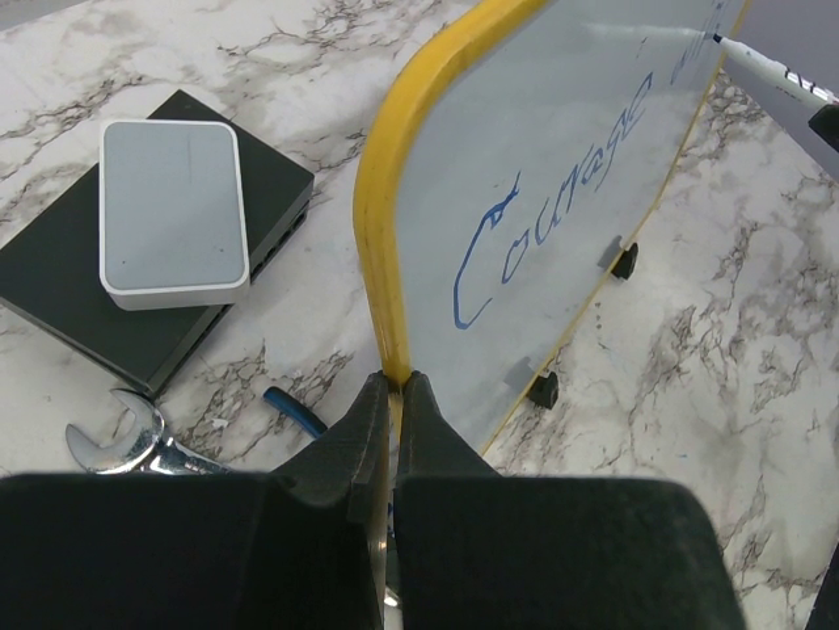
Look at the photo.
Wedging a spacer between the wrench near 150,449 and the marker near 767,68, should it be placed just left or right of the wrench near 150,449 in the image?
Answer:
right
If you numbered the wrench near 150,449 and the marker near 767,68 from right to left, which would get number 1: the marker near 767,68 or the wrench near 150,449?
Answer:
the marker
